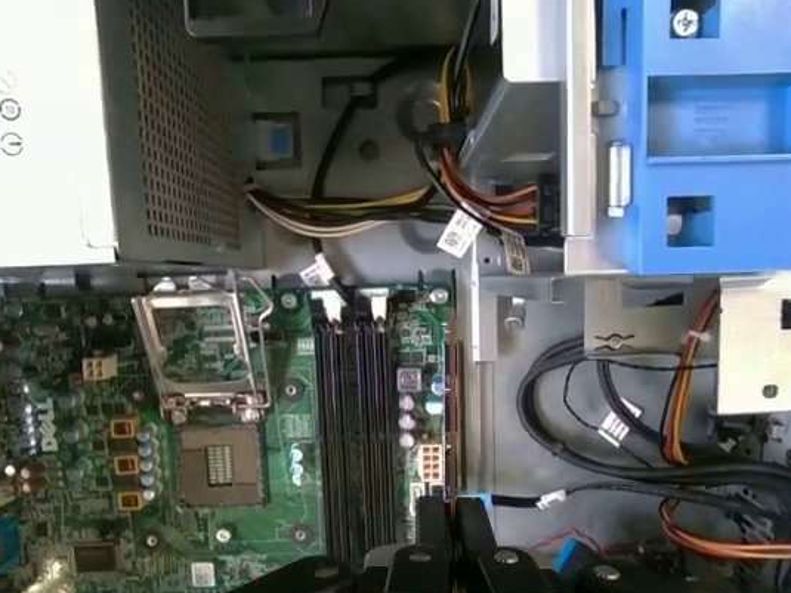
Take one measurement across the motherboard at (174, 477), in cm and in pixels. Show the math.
Actual size ≈ 21.7 cm
Edge pixels: (16, 493), (447, 452)
Size in the image = sqrt((447 - 16)^2 + (493 - 452)^2) = 433 px
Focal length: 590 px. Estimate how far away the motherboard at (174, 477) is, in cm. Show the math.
Distance from the camera = focal length * actual size / size in the image = 590 * 21.7 / 433 = 29.6 cm
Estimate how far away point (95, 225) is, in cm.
13.5
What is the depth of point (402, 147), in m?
0.28
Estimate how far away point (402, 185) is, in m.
0.28
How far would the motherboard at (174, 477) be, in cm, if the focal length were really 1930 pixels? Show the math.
Distance from the camera = focal length * actual size / size in the image = 1930 * 21.7 / 433 = 96.7 cm
